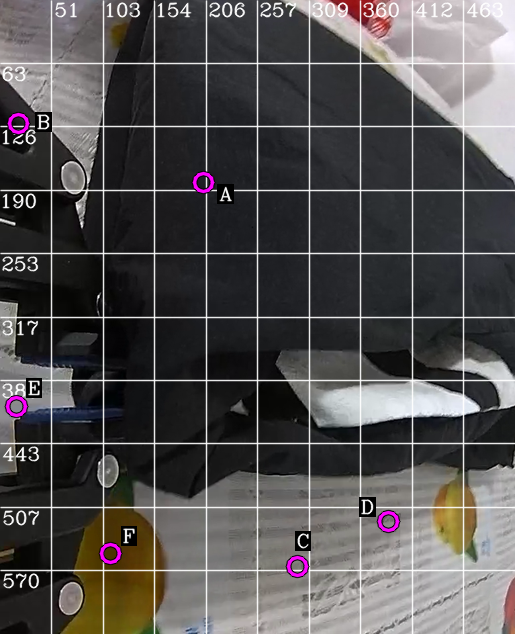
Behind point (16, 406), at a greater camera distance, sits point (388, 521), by 3.1 inches.
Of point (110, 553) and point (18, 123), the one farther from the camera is point (110, 553).
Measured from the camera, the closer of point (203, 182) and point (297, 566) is point (203, 182).
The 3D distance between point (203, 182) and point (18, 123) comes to 1.9 inches.
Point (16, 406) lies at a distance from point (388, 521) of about 6.8 inches.
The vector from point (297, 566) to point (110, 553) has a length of 3.0 inches.
